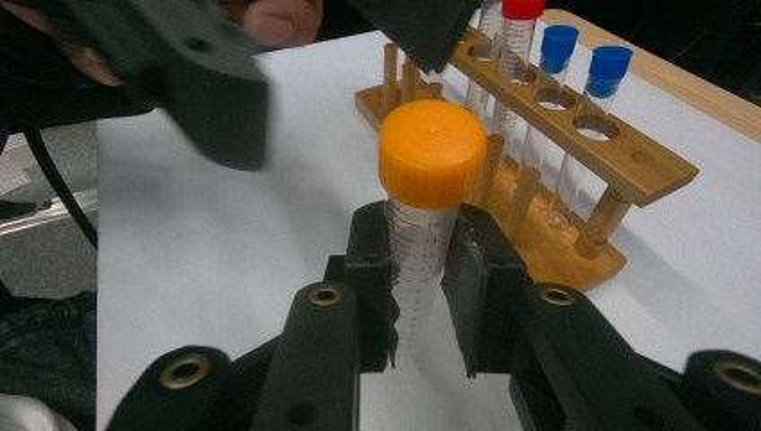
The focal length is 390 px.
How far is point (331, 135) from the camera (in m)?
0.33
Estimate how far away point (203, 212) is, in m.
0.28
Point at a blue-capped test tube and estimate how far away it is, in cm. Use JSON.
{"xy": [611, 58], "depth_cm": 17.3}
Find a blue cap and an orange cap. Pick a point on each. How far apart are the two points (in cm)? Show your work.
Blue cap: at (559, 42), depth ≈ 18.9 cm
Orange cap: at (431, 137), depth ≈ 6.0 cm
Gap across the image ≈ 10.7 cm
Depth gap = 18.9 − 6.0 = 12.9 cm
Total distance = √(gap across the image² + depth gap²) = √(10.7² + 12.9²) = 16.8 cm
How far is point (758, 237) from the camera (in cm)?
25.7
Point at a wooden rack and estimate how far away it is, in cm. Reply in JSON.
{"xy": [571, 257], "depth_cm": 23.0}
